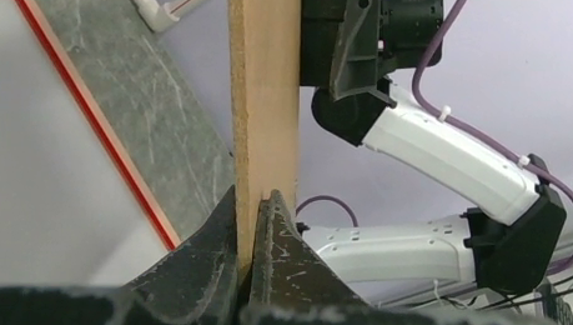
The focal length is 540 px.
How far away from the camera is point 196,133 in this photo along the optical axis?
0.847 metres

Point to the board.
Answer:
(264, 19)

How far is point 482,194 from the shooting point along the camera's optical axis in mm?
535

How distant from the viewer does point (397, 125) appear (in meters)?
0.509

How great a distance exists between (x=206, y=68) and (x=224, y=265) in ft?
2.795

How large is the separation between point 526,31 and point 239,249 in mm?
775

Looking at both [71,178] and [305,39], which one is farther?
[71,178]

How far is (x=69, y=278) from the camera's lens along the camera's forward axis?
1.784ft

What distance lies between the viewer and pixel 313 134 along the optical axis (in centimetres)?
91.0

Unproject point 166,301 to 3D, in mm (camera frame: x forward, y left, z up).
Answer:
(73, 16, -19)

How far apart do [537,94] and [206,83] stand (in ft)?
1.724

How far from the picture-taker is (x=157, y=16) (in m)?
0.840

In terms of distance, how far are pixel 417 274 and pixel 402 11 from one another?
29.0cm

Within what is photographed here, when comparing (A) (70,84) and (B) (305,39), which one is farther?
(A) (70,84)

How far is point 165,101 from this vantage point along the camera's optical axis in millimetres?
812

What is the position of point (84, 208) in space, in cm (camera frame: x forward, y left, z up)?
(59.6, 22.4, -5.0)

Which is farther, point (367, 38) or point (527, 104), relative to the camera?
point (527, 104)

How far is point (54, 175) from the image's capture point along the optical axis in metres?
0.580
